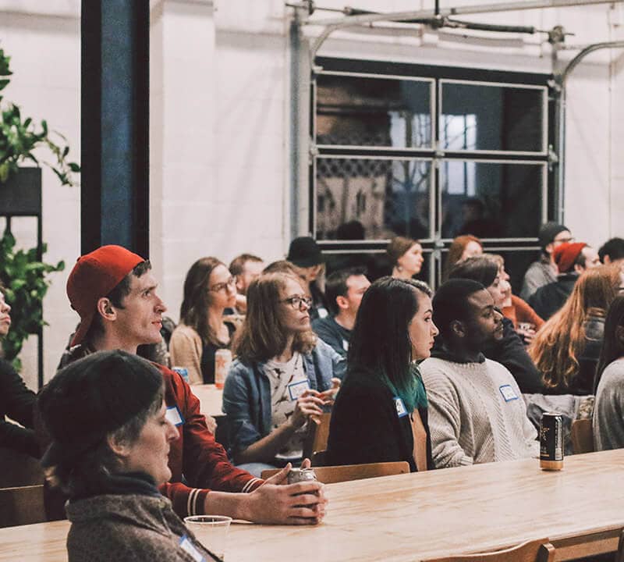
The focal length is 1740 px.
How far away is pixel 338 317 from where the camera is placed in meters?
10.2

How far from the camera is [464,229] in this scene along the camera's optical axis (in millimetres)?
16132

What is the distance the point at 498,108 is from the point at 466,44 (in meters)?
0.80

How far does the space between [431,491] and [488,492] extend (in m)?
0.18

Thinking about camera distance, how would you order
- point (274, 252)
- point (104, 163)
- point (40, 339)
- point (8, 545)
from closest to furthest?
point (8, 545)
point (104, 163)
point (40, 339)
point (274, 252)

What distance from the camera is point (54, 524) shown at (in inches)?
184

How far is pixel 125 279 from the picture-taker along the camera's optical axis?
522 centimetres

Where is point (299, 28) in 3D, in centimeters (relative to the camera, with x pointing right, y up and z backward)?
(-10, 210, -1453)

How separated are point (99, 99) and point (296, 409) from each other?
1.59 meters

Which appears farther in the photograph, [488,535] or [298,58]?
[298,58]

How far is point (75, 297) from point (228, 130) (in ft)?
29.1

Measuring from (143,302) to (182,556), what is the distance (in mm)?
1947

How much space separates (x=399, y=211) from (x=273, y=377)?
795cm

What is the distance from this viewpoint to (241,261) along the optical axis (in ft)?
40.2

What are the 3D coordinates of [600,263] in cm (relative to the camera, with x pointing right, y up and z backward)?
(234, 14, -1418)

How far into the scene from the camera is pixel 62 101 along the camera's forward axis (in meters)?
12.7

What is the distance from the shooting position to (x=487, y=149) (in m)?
16.3

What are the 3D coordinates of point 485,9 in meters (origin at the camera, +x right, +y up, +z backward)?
(1.36, 2.12, -13.63)

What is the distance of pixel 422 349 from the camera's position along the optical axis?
635cm

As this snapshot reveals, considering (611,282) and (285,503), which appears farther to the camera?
(611,282)

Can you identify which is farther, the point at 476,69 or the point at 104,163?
the point at 476,69

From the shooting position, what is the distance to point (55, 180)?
12581 millimetres

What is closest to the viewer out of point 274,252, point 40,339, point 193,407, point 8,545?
point 8,545
